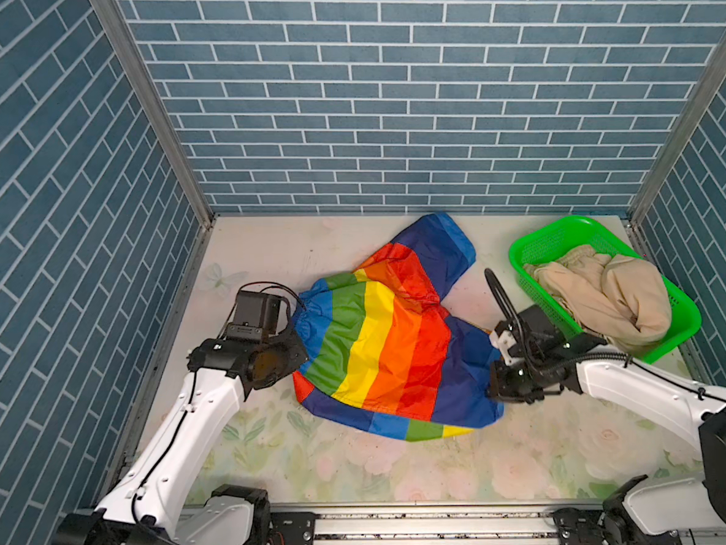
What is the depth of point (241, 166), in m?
1.148
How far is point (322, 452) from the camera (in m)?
0.845
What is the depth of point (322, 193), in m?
1.239
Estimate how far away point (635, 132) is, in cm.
108.7
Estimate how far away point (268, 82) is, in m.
0.984
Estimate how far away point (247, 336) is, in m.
0.630
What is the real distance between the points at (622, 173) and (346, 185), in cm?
72.7
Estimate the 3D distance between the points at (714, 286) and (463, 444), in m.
0.640
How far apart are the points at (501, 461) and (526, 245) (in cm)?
48.0
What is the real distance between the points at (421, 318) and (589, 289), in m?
0.389
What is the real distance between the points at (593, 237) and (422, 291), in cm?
44.8
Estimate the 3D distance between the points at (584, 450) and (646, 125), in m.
0.746
